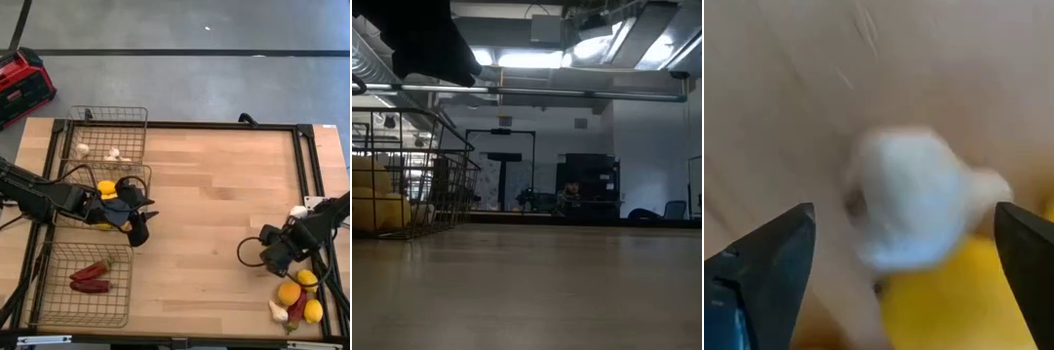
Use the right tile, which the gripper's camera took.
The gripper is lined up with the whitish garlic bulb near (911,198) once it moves 0 cm to the left and 1 cm up.
